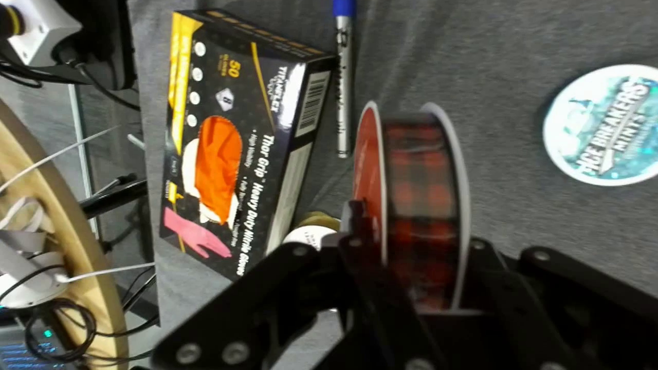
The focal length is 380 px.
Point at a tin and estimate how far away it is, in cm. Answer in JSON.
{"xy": [603, 126], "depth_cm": 24.6}
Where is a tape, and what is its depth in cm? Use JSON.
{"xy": [424, 190], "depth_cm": 12.2}
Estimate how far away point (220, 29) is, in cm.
31.0
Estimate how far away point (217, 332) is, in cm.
8.5
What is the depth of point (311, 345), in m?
0.459
